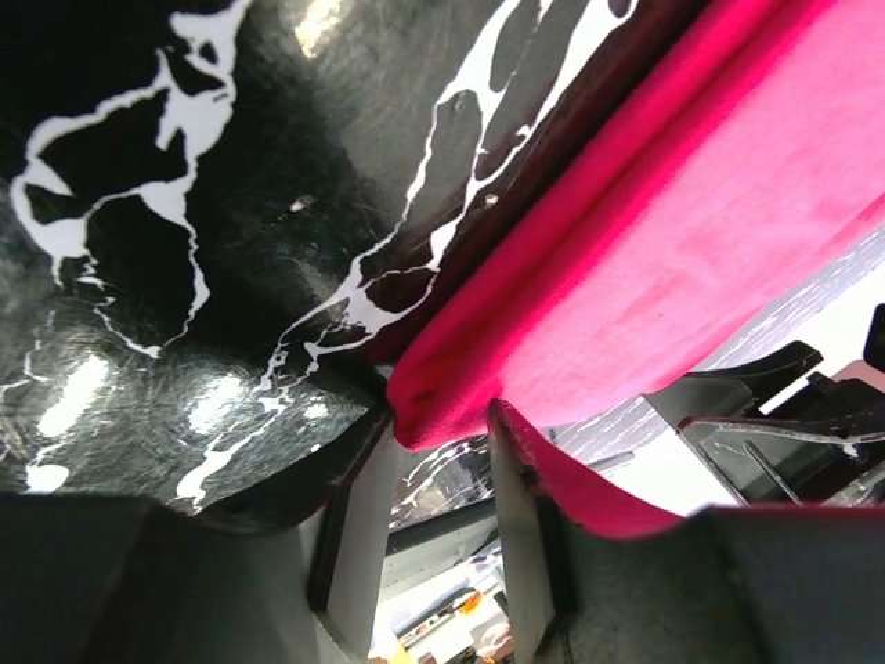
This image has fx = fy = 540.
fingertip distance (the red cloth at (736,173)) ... 9 cm
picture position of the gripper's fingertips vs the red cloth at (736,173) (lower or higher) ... lower
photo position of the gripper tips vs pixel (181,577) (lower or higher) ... higher
